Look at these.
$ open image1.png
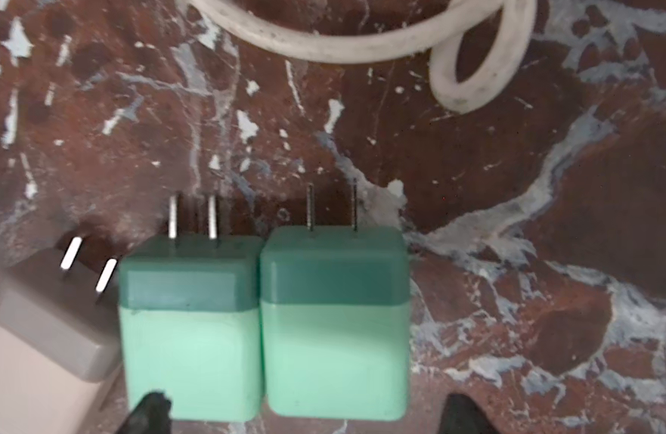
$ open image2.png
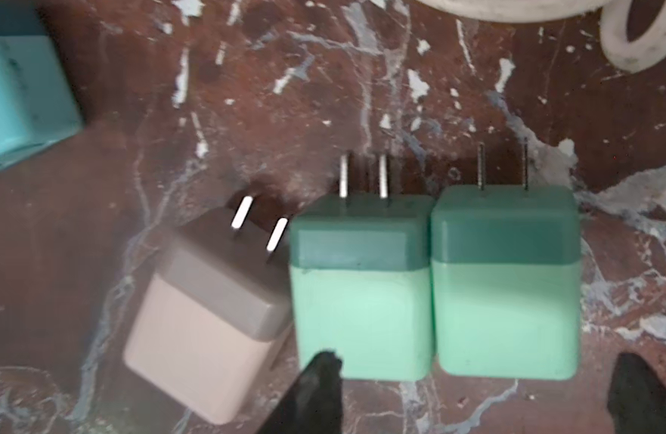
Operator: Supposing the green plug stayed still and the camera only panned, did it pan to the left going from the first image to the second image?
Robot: yes
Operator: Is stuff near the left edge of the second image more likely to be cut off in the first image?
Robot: yes
